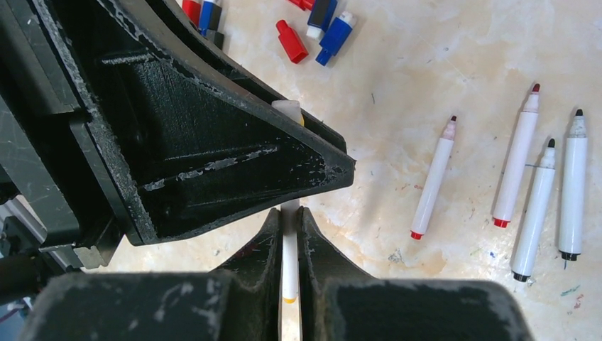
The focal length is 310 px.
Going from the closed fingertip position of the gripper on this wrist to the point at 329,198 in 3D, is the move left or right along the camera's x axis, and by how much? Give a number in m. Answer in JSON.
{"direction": "right", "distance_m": 0.027}

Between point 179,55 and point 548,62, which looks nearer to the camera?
point 179,55

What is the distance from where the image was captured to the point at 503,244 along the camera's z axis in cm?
19.7

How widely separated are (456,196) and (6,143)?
22.3 cm

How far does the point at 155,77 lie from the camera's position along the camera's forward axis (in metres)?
0.093

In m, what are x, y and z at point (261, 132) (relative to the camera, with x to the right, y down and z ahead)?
(-0.014, -0.014, 0.109)

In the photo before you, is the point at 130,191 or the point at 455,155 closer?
the point at 130,191

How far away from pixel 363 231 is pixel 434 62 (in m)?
0.130

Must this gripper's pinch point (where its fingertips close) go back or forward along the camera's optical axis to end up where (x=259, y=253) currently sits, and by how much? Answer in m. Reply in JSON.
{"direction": "back", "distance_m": 0.060}

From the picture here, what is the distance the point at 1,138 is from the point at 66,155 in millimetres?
14

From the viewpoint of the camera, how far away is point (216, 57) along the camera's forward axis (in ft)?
0.373

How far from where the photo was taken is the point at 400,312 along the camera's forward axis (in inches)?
1.23

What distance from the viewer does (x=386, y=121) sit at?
222mm

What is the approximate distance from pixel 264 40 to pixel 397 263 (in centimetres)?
20.9

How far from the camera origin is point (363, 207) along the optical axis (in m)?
0.235

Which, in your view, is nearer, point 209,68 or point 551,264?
point 209,68

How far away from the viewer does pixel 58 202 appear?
87mm

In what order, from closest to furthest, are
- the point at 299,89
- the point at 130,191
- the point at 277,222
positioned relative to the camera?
the point at 130,191 → the point at 277,222 → the point at 299,89

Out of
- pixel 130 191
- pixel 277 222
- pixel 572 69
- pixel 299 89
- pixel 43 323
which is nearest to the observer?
pixel 43 323

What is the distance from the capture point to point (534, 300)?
0.192 m

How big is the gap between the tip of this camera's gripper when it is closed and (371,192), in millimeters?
100

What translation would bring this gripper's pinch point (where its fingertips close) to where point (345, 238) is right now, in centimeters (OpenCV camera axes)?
(3.9, 3.2, 9.4)

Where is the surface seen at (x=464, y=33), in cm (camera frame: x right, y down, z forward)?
(10.5, -9.0, 19.6)

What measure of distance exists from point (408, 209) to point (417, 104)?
0.074 meters

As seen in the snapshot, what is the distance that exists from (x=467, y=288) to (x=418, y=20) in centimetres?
21.8

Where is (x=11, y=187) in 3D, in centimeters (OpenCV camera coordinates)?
(-10.1, 0.5, 10.6)

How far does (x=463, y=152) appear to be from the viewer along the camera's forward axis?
0.663 feet
